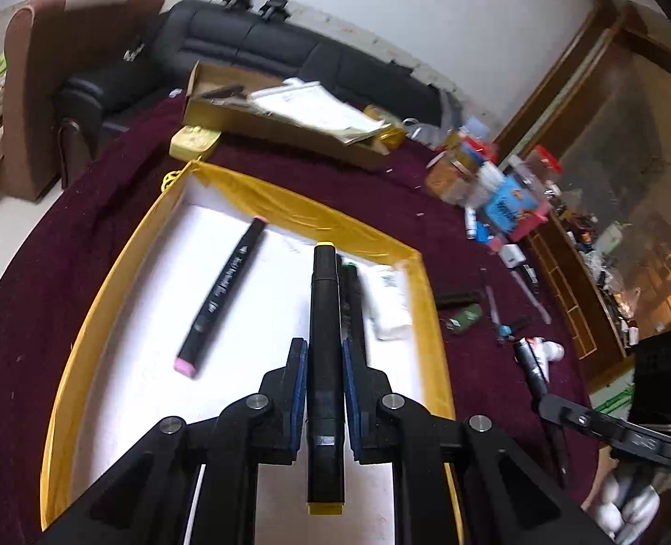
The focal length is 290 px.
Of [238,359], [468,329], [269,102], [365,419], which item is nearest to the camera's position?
[365,419]

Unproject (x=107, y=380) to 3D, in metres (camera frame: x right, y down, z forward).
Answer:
(-0.126, 0.061, 0.113)

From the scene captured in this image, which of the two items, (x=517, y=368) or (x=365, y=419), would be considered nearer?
(x=365, y=419)

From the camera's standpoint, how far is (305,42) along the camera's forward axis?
1046 millimetres

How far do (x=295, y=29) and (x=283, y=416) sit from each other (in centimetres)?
158.2

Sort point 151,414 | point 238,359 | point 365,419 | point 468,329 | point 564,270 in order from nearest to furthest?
1. point 365,419
2. point 151,414
3. point 238,359
4. point 468,329
5. point 564,270

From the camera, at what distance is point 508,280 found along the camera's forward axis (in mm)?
467

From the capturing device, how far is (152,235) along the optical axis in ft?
0.540

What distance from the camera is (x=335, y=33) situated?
1.159m

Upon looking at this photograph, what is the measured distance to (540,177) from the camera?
469 millimetres

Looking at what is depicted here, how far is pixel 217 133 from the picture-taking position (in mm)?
281

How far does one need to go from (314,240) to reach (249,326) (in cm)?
10.6

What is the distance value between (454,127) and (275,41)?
3.322 feet

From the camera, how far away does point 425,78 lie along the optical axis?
1.374m

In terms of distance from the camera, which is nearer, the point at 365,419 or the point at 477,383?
the point at 365,419

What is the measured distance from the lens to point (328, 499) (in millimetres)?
76

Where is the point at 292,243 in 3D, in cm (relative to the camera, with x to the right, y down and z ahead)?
(-3.8, -2.5, 24.8)

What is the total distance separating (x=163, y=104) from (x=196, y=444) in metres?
0.412

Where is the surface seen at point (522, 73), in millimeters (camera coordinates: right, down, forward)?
(1250, -1305, 1230)

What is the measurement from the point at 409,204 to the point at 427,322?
0.820 feet

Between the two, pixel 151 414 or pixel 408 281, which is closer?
pixel 151 414

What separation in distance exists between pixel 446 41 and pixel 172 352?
1.879 meters

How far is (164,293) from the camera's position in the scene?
0.537ft
